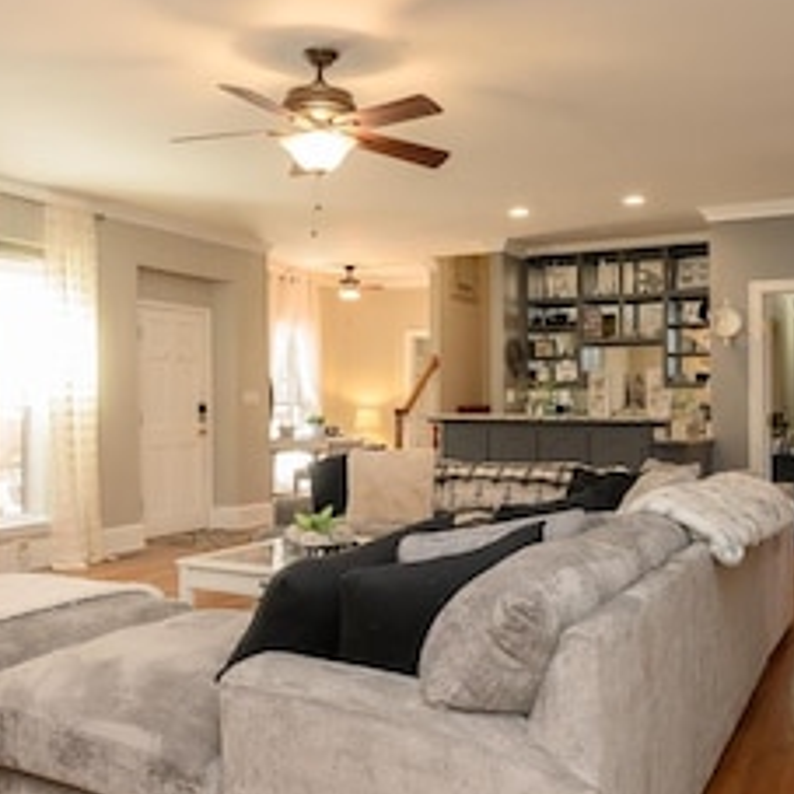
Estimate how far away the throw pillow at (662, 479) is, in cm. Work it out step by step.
Edges: (621, 502), (702, 468)
Actual size ≈ 38.6 cm
Size in the image = √((702 − 621)² + (502 − 468)²) = 88 px
Focal length ≈ 950 px
Depth = focal length × actual size / size in the image = 950 × 38.6 / 88 = 416.7 cm
